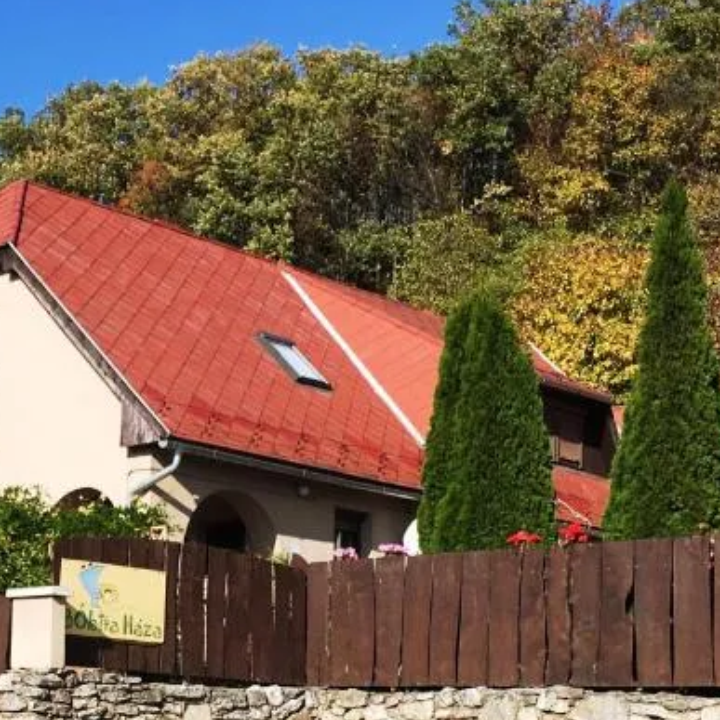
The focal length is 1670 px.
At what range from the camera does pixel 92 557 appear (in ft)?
43.4

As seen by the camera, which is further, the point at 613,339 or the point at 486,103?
the point at 486,103

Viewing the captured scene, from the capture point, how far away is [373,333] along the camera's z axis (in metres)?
25.5

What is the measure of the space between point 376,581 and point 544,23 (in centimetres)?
2994

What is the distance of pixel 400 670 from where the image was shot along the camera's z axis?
45.4 feet

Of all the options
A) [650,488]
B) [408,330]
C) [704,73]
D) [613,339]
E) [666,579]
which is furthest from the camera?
[704,73]

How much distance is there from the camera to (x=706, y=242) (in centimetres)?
3217

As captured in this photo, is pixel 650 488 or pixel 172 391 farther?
pixel 172 391

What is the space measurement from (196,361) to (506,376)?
4.71 m

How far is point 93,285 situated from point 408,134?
2182cm

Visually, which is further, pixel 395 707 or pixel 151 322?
pixel 151 322

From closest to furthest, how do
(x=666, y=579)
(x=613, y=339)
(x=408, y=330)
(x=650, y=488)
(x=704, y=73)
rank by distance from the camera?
(x=666, y=579) < (x=650, y=488) < (x=408, y=330) < (x=613, y=339) < (x=704, y=73)

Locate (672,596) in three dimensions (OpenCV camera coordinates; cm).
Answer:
(230, 174, 1243)

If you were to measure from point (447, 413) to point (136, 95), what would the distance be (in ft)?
101

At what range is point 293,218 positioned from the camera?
41397 mm

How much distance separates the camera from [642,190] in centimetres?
3832

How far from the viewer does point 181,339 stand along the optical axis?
70.4 ft

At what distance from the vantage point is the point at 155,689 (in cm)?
1337

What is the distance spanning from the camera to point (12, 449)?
69.7ft

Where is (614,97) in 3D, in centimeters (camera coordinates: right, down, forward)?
(588, -605, 3874)

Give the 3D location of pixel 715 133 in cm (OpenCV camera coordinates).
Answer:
(791, -506, 3753)

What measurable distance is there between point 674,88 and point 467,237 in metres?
6.59

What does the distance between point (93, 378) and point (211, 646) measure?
7.01 m
